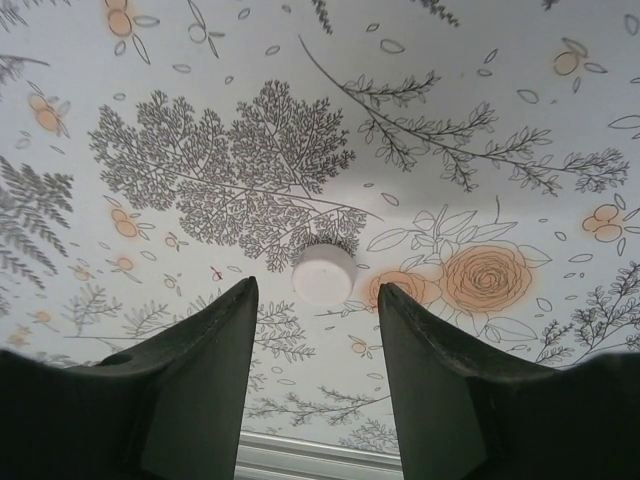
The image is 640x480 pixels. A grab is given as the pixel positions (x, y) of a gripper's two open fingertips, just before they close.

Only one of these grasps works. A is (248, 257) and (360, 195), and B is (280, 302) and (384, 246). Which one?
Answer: B

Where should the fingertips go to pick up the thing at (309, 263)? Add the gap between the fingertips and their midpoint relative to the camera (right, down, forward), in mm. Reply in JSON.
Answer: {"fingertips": [[273, 258], [376, 287]], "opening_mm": 52, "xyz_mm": [1, 17, 191]}

